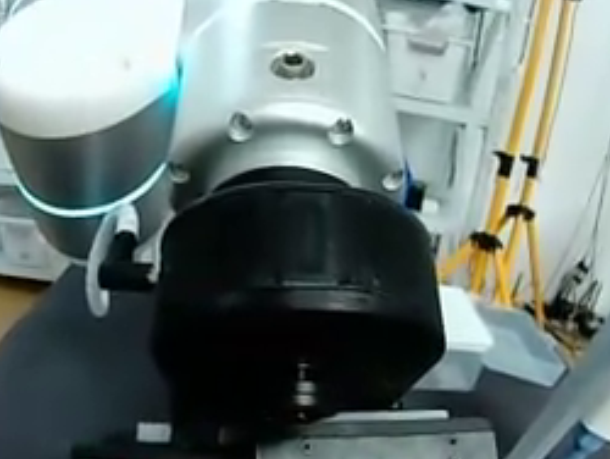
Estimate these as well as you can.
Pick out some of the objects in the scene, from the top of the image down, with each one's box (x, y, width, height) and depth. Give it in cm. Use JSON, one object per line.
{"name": "white storage bin", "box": [386, 22, 87, 81], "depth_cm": 152.8}
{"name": "white storage bin", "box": [415, 286, 78, 105], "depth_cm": 53.1}

